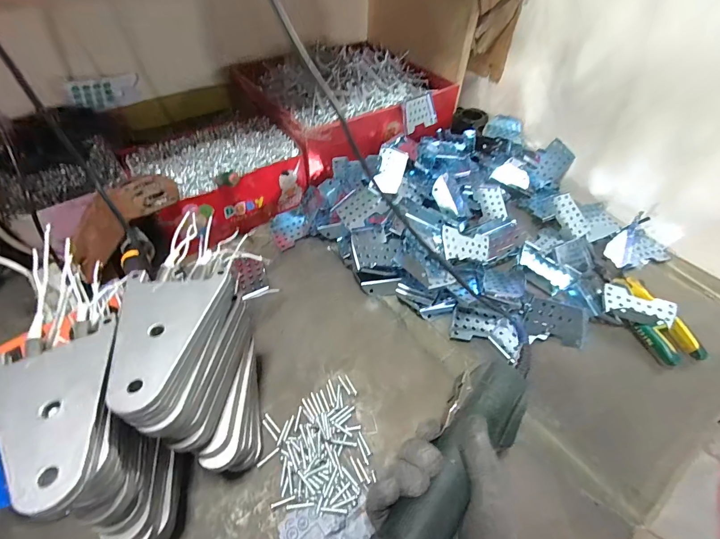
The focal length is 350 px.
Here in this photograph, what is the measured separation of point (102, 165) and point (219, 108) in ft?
0.74

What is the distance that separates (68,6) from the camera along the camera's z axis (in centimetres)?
44.0

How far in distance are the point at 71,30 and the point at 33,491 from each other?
1.807 ft

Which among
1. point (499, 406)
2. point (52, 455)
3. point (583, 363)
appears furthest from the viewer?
point (583, 363)

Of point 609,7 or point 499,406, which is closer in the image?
point 499,406

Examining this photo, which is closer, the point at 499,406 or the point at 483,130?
the point at 499,406

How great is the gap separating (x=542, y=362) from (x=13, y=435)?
420mm

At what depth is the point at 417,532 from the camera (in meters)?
0.22

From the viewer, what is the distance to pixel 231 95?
60.0 centimetres

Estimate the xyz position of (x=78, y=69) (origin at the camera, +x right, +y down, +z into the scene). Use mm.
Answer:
(-384, -273, 477)

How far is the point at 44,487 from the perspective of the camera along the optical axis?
0.538 feet

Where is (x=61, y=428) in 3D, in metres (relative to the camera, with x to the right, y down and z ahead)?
(-0.155, 0.082, 0.181)

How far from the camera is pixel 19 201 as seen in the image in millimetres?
406

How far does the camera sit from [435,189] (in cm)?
47.4

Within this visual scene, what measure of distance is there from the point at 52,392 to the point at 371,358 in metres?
0.26

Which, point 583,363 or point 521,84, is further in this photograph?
point 521,84

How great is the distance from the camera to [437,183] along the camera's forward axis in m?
0.47

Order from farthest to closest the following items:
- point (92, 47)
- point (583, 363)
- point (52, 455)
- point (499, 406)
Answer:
1. point (92, 47)
2. point (583, 363)
3. point (499, 406)
4. point (52, 455)

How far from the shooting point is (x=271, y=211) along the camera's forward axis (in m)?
0.49

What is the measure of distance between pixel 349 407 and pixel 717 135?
0.53m

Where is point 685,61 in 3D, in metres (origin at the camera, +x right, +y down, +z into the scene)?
(0.370, -0.236, 0.397)

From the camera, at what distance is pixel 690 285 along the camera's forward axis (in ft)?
1.48

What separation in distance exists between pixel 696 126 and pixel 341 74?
481 mm
